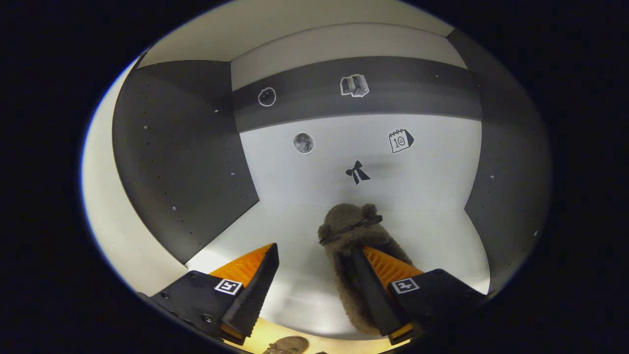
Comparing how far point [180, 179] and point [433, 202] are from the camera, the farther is point [433, 202].
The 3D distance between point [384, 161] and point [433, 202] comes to 15 cm.
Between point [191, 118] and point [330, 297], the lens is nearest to point [330, 297].
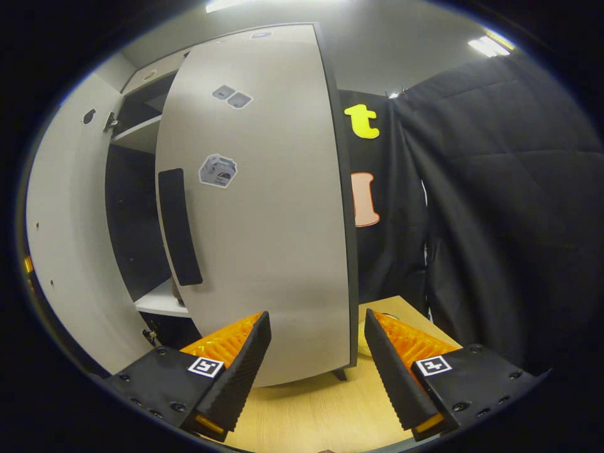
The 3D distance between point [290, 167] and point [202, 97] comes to 19 cm.
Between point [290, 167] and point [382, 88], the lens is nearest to point [290, 167].
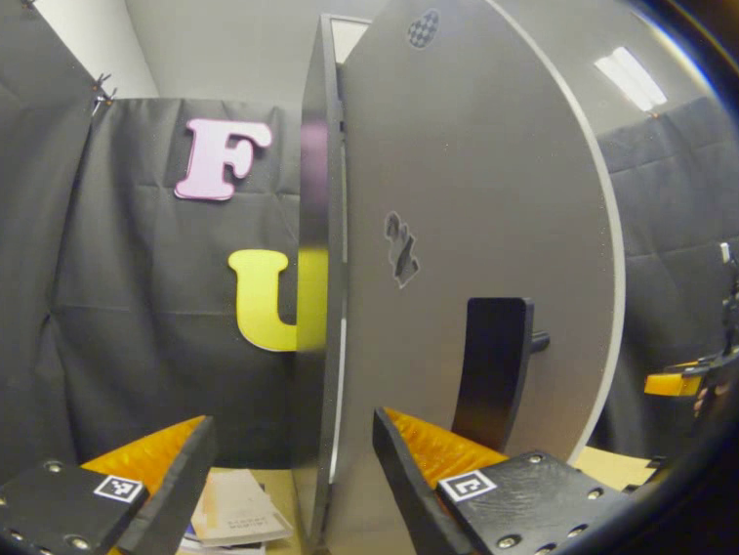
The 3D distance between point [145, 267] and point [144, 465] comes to 88 cm.
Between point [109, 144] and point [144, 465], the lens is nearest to point [144, 465].
